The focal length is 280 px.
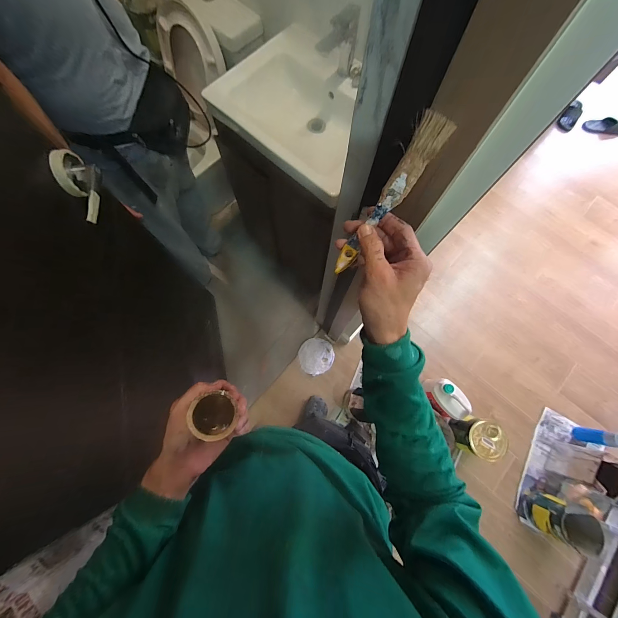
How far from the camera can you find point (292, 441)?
493mm

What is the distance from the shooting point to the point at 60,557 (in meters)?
0.416

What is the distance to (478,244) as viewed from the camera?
68.01 inches

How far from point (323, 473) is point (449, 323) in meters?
1.386

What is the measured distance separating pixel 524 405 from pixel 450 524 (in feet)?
5.023

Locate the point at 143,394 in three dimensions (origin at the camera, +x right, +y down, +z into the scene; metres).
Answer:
(-0.403, 0.208, 0.690)

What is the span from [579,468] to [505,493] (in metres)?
0.339

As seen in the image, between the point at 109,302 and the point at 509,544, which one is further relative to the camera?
the point at 509,544

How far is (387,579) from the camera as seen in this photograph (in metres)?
0.258

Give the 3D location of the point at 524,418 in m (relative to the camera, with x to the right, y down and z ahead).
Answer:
(1.098, 0.557, 1.446)

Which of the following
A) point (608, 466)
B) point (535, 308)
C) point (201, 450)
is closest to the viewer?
point (201, 450)

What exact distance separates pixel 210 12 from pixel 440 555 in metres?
1.612

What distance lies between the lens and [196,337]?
121.8 cm

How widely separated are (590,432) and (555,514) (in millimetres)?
426

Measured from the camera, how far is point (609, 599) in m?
1.170

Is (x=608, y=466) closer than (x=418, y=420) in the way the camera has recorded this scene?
No

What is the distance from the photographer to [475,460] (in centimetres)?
141.9

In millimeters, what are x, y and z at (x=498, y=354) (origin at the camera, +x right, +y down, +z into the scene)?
(1060, 256, 1591)

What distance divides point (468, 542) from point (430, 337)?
4.711ft

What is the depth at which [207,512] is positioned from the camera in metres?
0.347

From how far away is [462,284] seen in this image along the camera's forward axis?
158.9 cm

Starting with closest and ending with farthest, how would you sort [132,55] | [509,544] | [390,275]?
[390,275]
[132,55]
[509,544]
